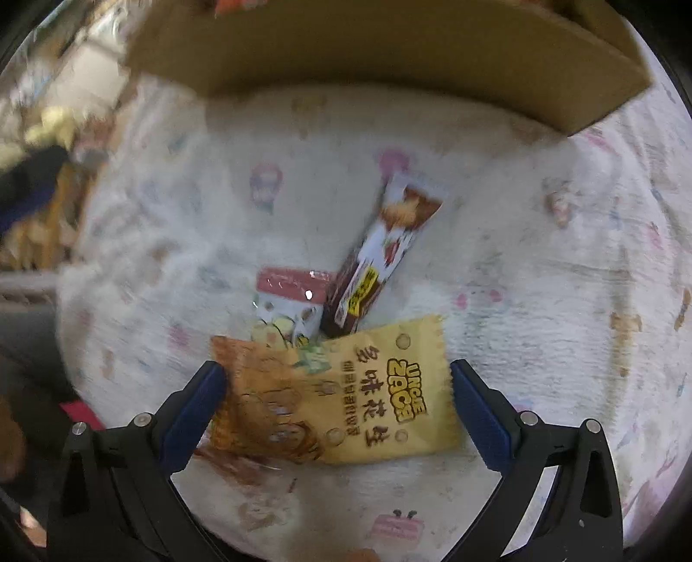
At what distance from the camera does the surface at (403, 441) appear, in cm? 9.4 cm
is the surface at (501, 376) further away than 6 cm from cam yes
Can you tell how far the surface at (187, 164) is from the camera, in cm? 15.7 cm
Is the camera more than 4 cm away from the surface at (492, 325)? yes
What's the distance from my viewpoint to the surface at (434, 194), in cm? 11.3 cm
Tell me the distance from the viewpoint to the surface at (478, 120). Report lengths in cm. 10.6 cm
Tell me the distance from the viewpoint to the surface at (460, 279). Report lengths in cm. 10.8 cm
